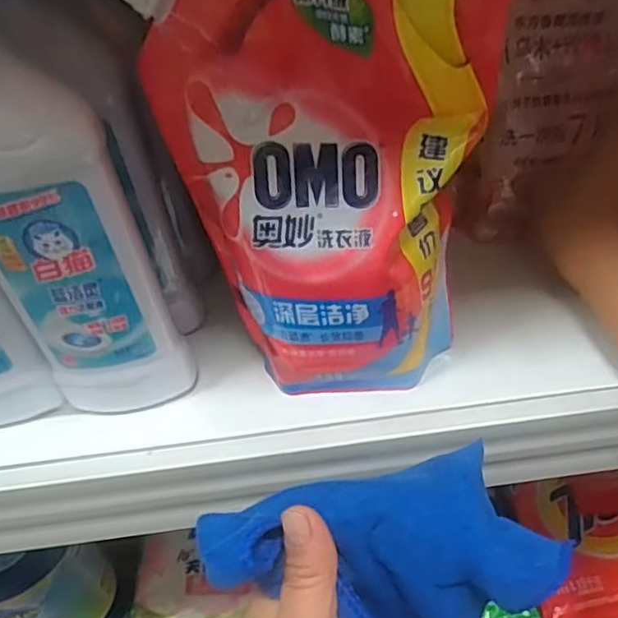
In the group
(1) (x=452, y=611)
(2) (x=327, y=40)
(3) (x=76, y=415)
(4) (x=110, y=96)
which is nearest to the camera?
(1) (x=452, y=611)

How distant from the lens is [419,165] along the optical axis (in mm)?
326

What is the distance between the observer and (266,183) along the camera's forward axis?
0.34m

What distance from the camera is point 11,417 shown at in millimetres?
412

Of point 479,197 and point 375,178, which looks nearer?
point 375,178

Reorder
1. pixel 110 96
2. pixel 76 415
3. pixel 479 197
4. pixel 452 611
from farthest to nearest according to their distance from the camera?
pixel 479 197 > pixel 76 415 > pixel 110 96 > pixel 452 611

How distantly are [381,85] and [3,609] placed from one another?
0.53 metres

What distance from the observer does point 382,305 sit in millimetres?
345

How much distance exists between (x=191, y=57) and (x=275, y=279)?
0.364 feet

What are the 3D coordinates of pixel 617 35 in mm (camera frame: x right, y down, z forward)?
(213, -186, 434)

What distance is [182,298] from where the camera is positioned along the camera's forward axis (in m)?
0.45

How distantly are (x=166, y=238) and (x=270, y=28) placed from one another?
165mm

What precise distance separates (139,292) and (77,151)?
7.9 centimetres

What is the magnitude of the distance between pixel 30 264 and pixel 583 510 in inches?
22.57

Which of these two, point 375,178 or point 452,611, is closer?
point 452,611

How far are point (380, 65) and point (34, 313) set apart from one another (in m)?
0.22

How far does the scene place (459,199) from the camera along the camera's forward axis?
0.50 metres

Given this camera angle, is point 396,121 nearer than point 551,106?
Yes

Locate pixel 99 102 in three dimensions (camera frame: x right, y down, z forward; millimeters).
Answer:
(-110, -109, 374)

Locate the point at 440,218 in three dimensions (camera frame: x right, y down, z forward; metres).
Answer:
(0.075, -0.050, 0.354)

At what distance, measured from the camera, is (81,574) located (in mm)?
578

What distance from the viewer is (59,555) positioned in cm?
55.1

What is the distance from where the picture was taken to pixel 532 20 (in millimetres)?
433
